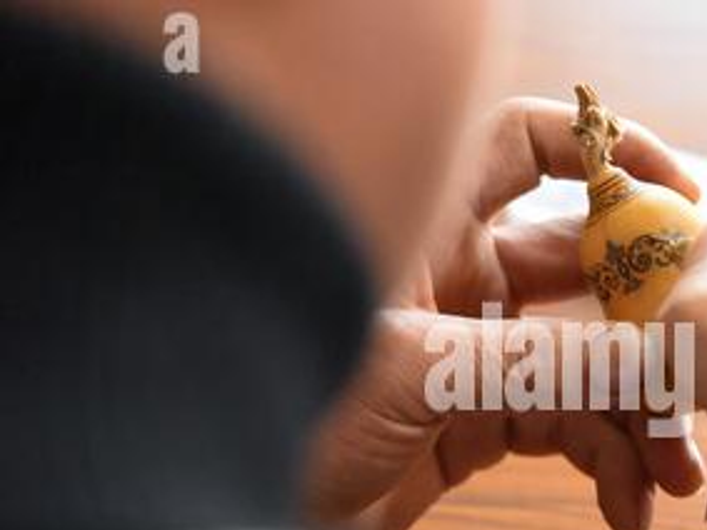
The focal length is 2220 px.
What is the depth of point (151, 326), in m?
0.343
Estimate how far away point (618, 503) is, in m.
0.598
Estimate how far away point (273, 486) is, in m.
0.354
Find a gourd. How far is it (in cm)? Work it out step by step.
Pixel: (628, 223)
Edges: (588, 86), (653, 318)
Size in pixels = √((653 − 588)² + (318 − 86)²) = 241 px
Real size ≈ 6.0 cm
Distance = focal length × real size ÷ size in pixels = 2220 × 6.0 ÷ 241 = 55.3 cm
